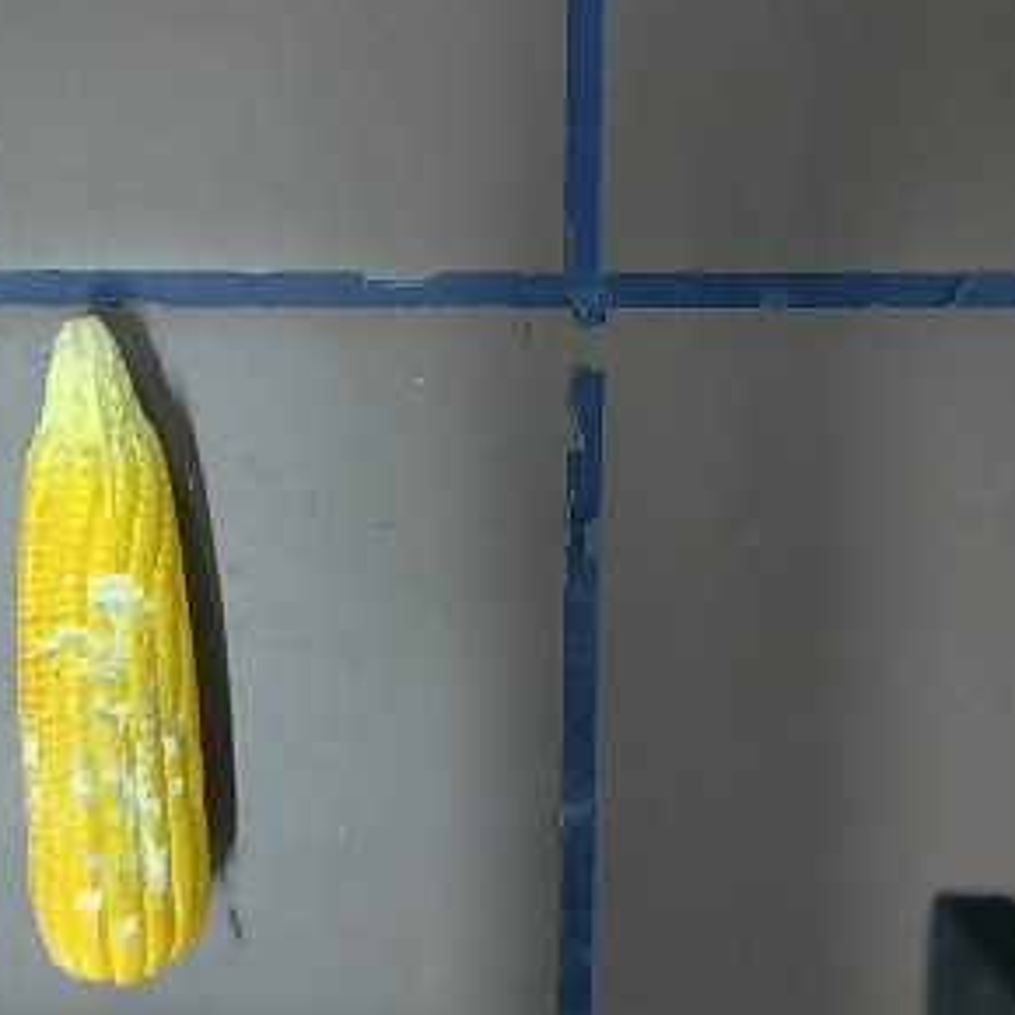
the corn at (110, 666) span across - 1.7 inches.
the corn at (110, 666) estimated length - 7.0 inches.
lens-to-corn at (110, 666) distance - 16.1 inches.
